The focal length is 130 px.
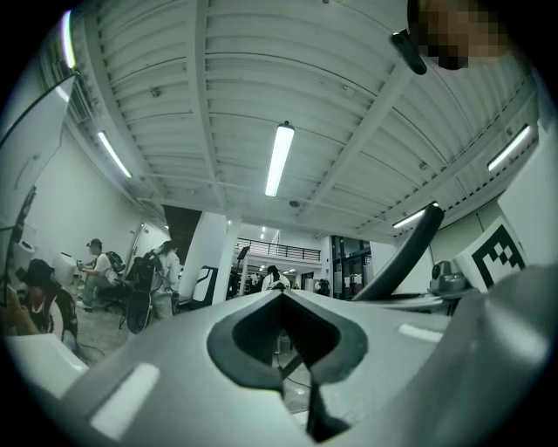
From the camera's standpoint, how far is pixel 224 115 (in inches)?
49.11

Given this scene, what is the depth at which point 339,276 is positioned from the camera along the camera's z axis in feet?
21.055

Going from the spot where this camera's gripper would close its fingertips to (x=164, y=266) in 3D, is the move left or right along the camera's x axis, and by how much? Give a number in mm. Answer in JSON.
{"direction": "left", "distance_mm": 1206}

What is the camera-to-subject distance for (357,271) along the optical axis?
18.093ft

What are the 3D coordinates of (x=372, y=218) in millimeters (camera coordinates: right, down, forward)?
(2153, -114, 2687)

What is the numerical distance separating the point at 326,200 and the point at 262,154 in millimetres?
1534

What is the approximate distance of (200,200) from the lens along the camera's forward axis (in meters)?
2.826

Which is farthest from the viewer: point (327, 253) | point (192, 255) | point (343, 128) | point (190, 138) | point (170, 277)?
point (327, 253)

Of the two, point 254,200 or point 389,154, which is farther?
point 254,200

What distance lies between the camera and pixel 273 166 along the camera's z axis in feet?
5.181

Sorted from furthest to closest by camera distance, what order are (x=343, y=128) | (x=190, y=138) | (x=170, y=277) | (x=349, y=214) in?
(x=349, y=214), (x=190, y=138), (x=343, y=128), (x=170, y=277)

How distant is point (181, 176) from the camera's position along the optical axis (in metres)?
2.033

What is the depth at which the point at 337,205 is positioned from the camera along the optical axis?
268.6 cm

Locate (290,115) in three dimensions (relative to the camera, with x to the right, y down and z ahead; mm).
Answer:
(121, -1216, 1234)

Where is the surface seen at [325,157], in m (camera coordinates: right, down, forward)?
(0.647, -0.938, 1.696)

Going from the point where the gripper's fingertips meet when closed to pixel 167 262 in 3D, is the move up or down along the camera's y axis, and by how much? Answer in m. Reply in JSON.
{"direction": "down", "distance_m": 0.358}

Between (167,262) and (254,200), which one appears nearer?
(167,262)

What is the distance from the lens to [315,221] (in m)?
3.243

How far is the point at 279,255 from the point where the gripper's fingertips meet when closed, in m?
6.749

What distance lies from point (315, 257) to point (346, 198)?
4963 mm

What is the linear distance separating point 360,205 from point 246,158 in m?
2.442

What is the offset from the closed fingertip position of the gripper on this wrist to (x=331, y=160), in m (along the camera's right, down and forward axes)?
(0.736, -0.967, 1.605)

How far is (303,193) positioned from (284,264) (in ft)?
16.973

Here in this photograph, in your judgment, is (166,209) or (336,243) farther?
(336,243)

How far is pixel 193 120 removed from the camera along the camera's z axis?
4.157 feet

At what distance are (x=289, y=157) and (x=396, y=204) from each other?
2.556 meters

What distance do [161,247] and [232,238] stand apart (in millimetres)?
1524
